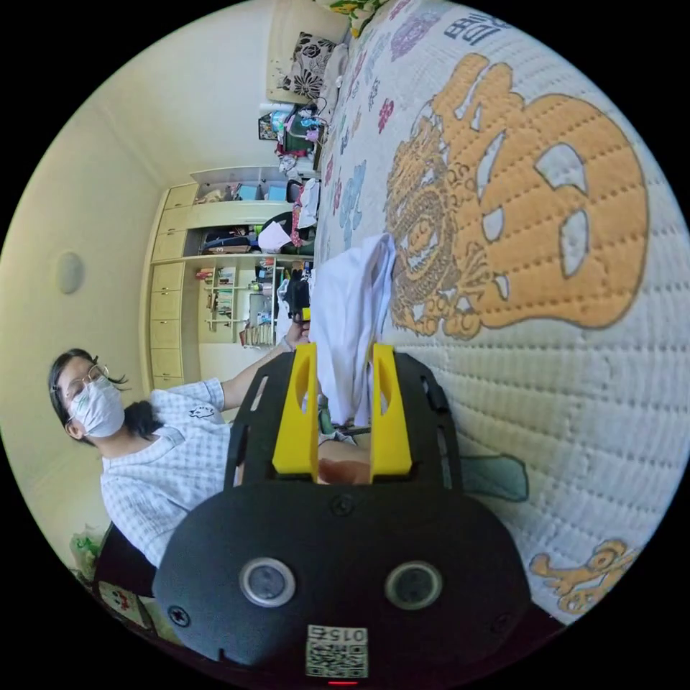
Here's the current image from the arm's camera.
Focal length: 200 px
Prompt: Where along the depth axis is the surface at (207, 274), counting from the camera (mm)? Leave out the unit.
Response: 2562

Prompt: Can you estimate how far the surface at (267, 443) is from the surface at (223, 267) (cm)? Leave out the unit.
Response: 337.6

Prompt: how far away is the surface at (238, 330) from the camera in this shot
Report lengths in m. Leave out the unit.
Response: 2.776

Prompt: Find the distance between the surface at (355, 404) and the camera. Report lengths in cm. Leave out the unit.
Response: 17.7

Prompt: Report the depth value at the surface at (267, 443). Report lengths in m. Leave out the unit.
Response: 0.065

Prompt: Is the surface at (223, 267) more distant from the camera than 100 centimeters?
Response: Yes.

